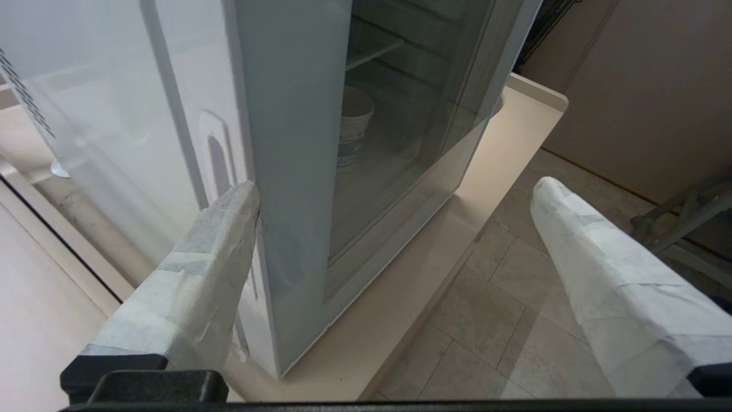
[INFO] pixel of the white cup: 354,123
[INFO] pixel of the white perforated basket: Not in the image.
